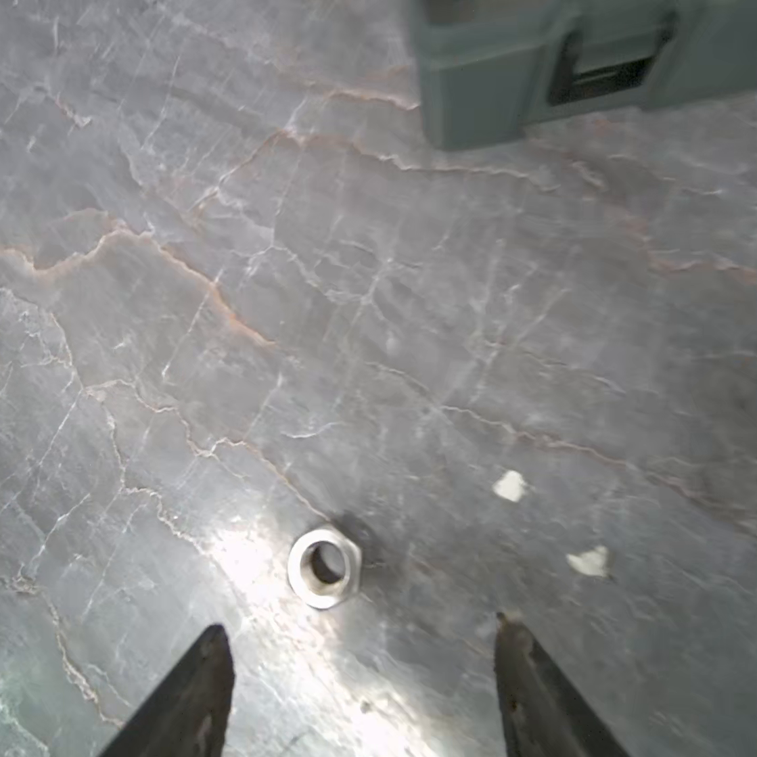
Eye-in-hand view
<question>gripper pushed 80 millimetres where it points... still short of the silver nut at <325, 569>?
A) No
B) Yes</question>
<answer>A</answer>
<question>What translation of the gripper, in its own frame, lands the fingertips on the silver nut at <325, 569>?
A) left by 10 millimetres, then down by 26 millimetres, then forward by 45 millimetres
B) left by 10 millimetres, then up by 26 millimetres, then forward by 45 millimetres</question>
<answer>A</answer>
